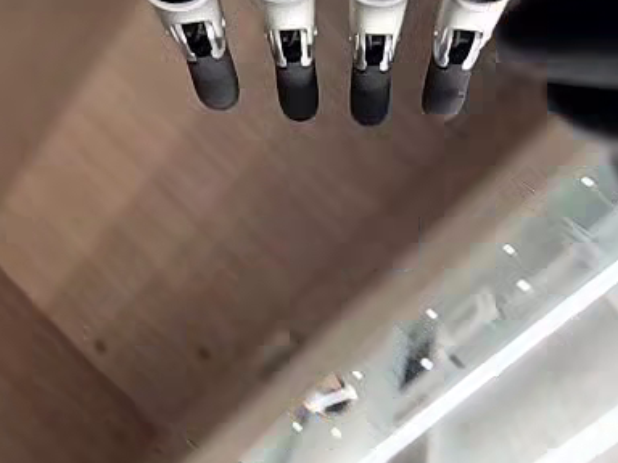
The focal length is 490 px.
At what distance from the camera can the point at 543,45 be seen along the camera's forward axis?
0.227ft

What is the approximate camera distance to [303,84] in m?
0.182

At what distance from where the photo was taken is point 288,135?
0.417 m

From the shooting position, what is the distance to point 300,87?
0.183m

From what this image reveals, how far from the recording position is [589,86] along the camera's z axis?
0.240ft

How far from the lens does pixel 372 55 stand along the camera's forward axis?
0.525 feet

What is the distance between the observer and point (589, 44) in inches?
2.38

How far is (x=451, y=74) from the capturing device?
15.9 cm

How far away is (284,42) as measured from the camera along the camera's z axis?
170mm
